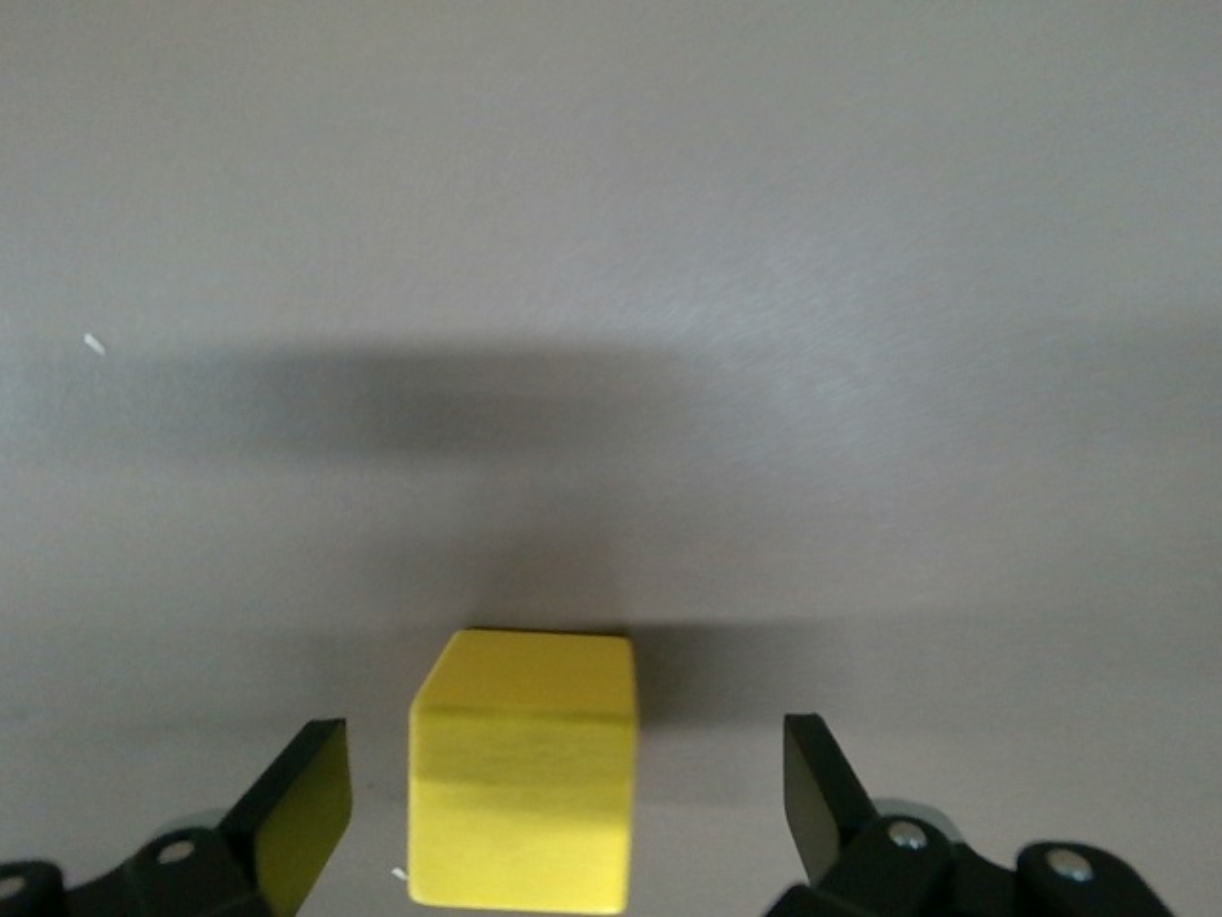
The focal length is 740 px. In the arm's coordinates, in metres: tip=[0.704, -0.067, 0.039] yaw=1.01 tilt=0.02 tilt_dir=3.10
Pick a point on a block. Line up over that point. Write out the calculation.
Block: at (526, 774)
Where the gripper would land: (567, 730)
Error right in the image ≈ -0.009 m
Error up in the image ≈ -0.009 m
Image right, in the arm's axes = (cos(yaw), sin(yaw)) = (cos(1.01), sin(1.01)) = (0.532, 0.847)
Image up, in the arm's axes = (-sin(yaw), cos(yaw)) = (-0.847, 0.532)
Move = error right × image right + error up × image up = -0.009 × (0.532, 0.847) + (-0.009) × (-0.847, 0.532) = (0.003, -0.012) m
Target = tip + move = (0.704, -0.067) + (0.003, -0.012) = (0.707, -0.079) m
Distance to move = √(0.003² + (-0.012)²) = 0.012 m
Lined up already (within 0.02 m)? 0.012 < 0.02, so yes
